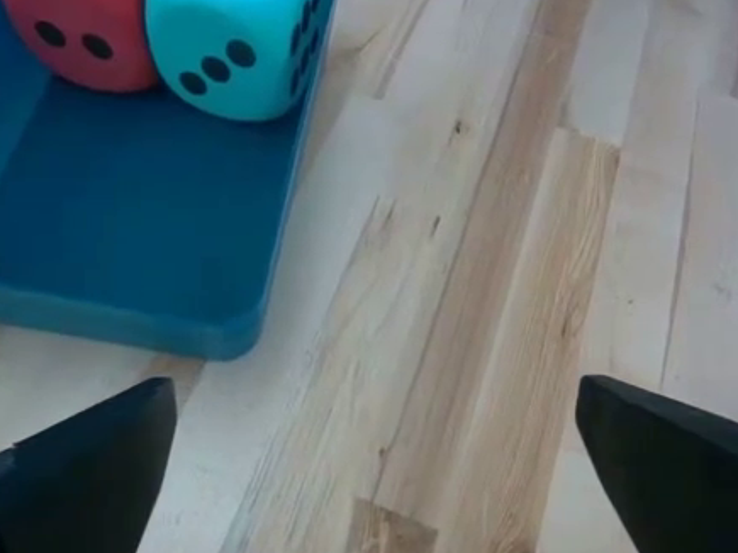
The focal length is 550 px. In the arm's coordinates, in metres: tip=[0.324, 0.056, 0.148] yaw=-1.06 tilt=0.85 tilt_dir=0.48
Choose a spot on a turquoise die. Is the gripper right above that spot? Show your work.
Turquoise die: pixel (234, 39)
Going straight down, the gripper lands at: (346, 510)
Error right in the picture ≈ -0.060 m
Error up in the picture ≈ 0.218 m
Picture right, in the arm's axes = (cos(yaw), sin(yaw)) = (cos(-1.06), sin(-1.06)) = (0.489, -0.872)
Picture up, in the arm's axes = (-sin(yaw), cos(yaw)) = (0.872, 0.489)
Move = error right × picture right + error up × picture up = -0.060 × (0.489, -0.872) + 0.218 × (0.872, 0.489) = (0.161, 0.159) m
Target = tip + move = (0.324, 0.056) + (0.161, 0.159) = (0.485, 0.215) m
Distance to move = √(0.161² + 0.159²) = 0.226 m
Lined up (within 0.02 m)? 0.226 ≥ 0.02, so no
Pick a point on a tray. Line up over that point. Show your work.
Tray: pixel (65, 209)
Going straight down, the gripper lands at: (346, 510)
Error right in the picture ≈ -0.157 m
Error up in the picture ≈ 0.156 m
Picture right, in the arm's axes = (cos(yaw), sin(yaw)) = (cos(-1.06), sin(-1.06)) = (0.489, -0.872)
Picture up, in the arm's axes = (-sin(yaw), cos(yaw)) = (0.872, 0.489)
Move = error right × picture right + error up × picture up = -0.157 × (0.489, -0.872) + 0.156 × (0.872, 0.489) = (0.059, 0.213) m
Target = tip + move = (0.324, 0.056) + (0.059, 0.213) = (0.383, 0.269) m
Distance to move = √(0.059² + 0.213²) = 0.221 m
Lined up before the move (within 0.02 m)? 0.221 ≥ 0.02, so no
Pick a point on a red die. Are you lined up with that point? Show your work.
Red die: pixel (80, 27)
Going straight down, the gripper lands at: (346, 510)
Error right in the picture ≈ -0.147 m
Error up in the picture ≈ 0.237 m
Picture right, in the arm's axes = (cos(yaw), sin(yaw)) = (cos(-1.06), sin(-1.06)) = (0.489, -0.872)
Picture up, in the arm's axes = (-sin(yaw), cos(yaw)) = (0.872, 0.489)
Move = error right × picture right + error up × picture up = -0.147 × (0.489, -0.872) + 0.237 × (0.872, 0.489) = (0.135, 0.244) m
Target = tip + move = (0.324, 0.056) + (0.135, 0.244) = (0.459, 0.300) m
Distance to move = √(0.135² + 0.244²) = 0.279 m
Lined up (within 0.02 m)? 0.279 ≥ 0.02, so no
